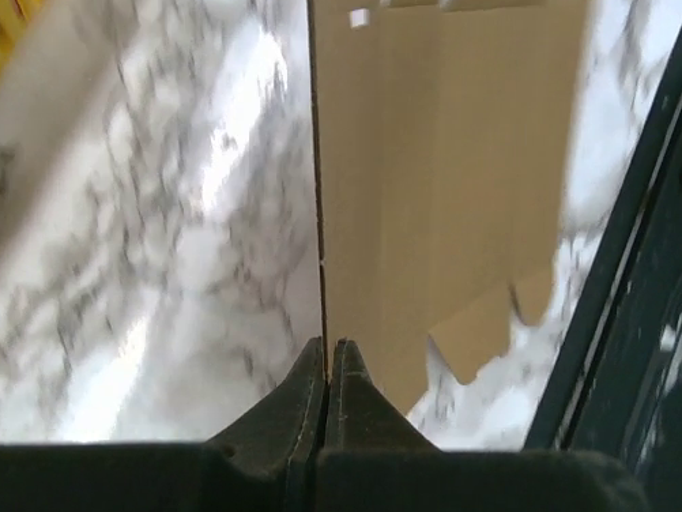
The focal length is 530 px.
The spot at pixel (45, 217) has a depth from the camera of 308 millimeters.
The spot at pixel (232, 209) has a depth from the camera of 335 millimeters.
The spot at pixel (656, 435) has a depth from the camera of 400 millimeters.
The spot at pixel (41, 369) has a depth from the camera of 300 millimeters.
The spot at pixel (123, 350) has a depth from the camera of 312 millimeters.
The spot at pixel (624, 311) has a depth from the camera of 407 millimeters.
